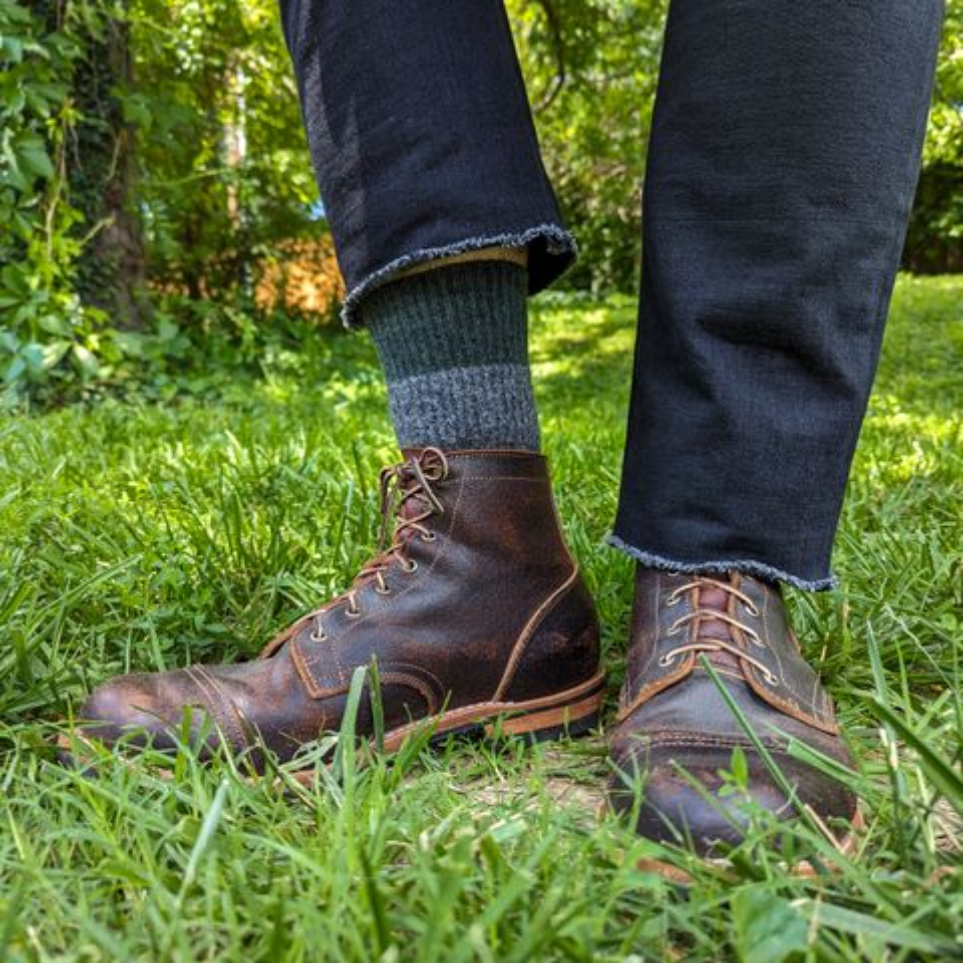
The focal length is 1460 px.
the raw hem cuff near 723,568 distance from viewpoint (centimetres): 76.7
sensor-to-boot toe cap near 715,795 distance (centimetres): 68.0
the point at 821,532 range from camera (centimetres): 77.2
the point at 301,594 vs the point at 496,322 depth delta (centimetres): 16.8
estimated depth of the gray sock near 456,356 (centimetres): 81.0
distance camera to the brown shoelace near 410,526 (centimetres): 82.3
